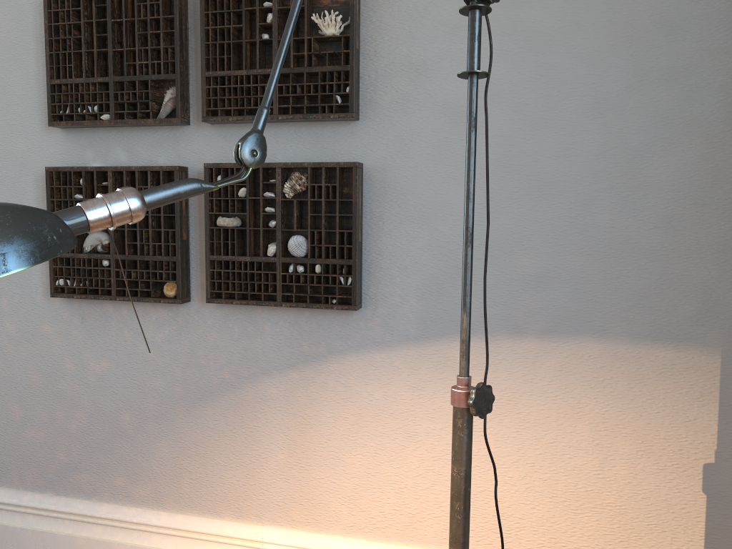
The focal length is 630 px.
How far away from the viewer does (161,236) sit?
191cm

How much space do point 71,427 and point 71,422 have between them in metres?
0.02

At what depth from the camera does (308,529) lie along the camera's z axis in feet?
6.25

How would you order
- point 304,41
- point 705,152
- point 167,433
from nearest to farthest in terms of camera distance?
point 705,152
point 304,41
point 167,433

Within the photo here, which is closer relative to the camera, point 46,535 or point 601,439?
point 601,439

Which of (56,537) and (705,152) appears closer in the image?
(705,152)

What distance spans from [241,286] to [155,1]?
2.95ft

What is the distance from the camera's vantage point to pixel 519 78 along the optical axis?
1700mm

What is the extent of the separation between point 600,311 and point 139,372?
55.3 inches

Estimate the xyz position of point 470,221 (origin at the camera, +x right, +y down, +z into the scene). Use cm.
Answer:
(16, -7, 97)

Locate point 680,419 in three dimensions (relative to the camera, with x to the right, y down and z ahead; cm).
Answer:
(81, 38, 164)

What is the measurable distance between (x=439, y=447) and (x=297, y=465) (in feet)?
1.44

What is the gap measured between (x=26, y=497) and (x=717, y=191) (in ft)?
7.59

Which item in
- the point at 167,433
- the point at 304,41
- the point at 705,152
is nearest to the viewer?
the point at 705,152

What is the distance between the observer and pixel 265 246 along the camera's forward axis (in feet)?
6.08

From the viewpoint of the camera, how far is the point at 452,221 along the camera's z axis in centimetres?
176

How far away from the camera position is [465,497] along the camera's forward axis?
983mm

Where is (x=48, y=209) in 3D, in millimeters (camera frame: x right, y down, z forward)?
(-999, -191, 1998)

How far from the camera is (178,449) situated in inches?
78.8

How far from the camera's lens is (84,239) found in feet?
6.65

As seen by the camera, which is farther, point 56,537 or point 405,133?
point 56,537

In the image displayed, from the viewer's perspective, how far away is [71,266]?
2.00 m

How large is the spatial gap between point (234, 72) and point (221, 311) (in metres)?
0.71
